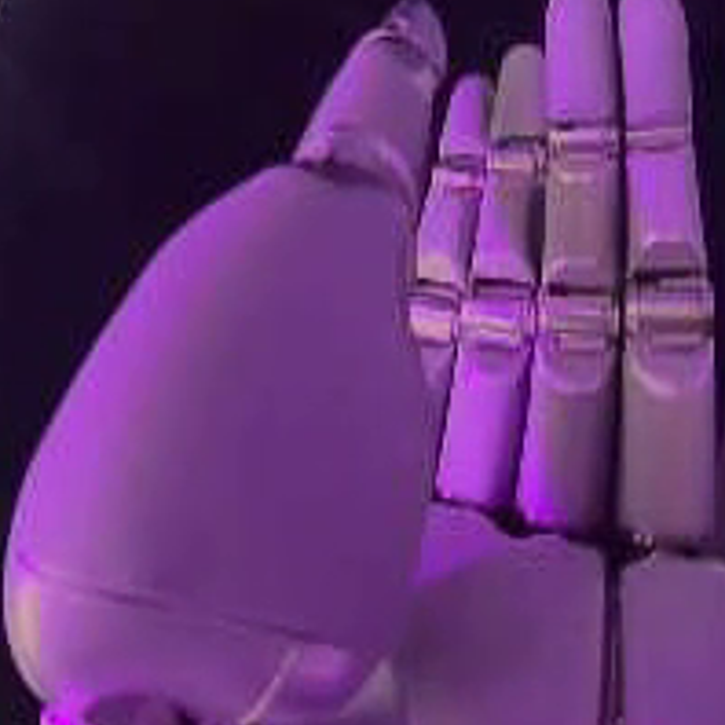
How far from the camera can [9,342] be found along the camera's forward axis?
834mm

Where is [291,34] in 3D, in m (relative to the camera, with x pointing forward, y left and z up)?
(0.653, 0.105, 0.381)

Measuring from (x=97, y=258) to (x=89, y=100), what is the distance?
10.74 inches

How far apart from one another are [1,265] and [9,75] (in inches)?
16.48

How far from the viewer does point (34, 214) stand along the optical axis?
32.92 inches

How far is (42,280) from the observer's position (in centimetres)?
81.4

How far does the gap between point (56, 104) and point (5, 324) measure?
37.9 centimetres

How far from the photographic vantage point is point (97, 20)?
0.834 m

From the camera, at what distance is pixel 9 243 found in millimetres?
860

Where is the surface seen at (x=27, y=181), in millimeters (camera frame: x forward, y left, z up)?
(856, 694, 266)

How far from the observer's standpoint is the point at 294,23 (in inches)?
25.69

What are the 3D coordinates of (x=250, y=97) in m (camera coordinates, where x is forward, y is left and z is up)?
(0.674, 0.166, 0.309)

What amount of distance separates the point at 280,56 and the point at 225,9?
0.163m

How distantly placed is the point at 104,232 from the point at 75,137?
206 millimetres

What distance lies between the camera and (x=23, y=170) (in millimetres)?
864

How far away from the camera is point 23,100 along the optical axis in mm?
897

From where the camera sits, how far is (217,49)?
71.0 cm

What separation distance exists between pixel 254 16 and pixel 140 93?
0.244m
